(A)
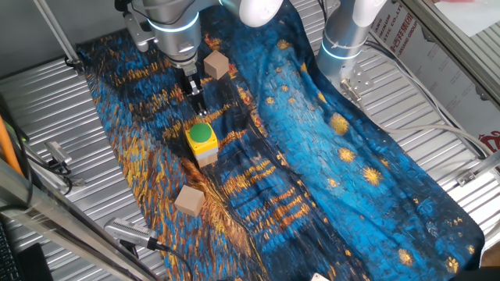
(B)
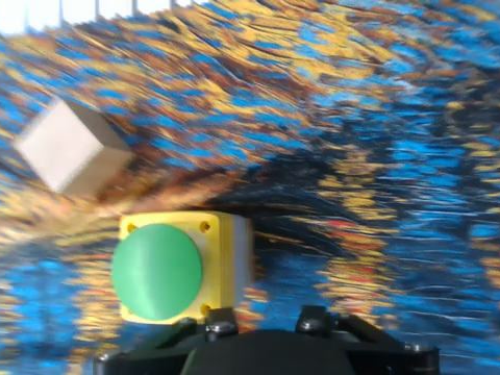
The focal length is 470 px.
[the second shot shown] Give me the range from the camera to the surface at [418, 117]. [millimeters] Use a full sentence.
The image puts the surface at [418, 117] at a depth of 401 mm.
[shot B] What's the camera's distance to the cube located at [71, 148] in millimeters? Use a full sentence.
The camera sees the cube located at [71, 148] at a depth of 411 mm.
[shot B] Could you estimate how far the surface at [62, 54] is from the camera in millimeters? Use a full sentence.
Measured from the camera, the surface at [62, 54] is 484 mm away.
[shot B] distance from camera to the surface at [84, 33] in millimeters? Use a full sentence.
Measured from the camera, the surface at [84, 33] is 479 mm away.
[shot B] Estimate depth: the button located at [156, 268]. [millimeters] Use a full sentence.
The button located at [156, 268] is at a depth of 295 mm.
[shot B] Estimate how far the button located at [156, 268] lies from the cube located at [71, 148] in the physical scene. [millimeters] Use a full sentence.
A string stretched from the cube located at [71, 148] to the button located at [156, 268] would measure 171 mm.
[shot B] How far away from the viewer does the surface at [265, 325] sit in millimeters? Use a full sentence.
The distance from the camera to the surface at [265, 325] is 425 mm.
